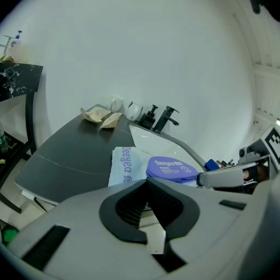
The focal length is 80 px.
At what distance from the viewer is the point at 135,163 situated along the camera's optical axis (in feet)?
0.419

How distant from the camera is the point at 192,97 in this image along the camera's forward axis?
1.687ft

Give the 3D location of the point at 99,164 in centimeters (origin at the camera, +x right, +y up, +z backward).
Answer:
(-6.5, -3.9, -12.3)

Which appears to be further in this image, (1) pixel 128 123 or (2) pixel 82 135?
(1) pixel 128 123

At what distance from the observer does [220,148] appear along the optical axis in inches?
45.57

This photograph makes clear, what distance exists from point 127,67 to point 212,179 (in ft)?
1.753

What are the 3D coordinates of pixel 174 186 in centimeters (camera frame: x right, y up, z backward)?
(3.7, -5.0, -7.8)

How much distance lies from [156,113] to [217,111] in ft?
2.448

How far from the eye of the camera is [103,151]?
15.1cm

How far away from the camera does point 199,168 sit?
15.03 inches

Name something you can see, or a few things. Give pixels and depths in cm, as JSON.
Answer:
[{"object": "lid", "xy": [170, 168], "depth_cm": 13.6}]

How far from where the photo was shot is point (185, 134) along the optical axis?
2.289 feet

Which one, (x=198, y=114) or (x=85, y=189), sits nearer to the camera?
(x=85, y=189)

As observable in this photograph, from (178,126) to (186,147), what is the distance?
0.201m

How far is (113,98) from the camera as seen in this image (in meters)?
0.410

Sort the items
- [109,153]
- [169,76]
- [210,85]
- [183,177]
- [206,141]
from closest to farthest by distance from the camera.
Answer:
[183,177], [109,153], [169,76], [210,85], [206,141]

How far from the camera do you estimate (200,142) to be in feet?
2.715

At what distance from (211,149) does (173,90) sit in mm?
1168
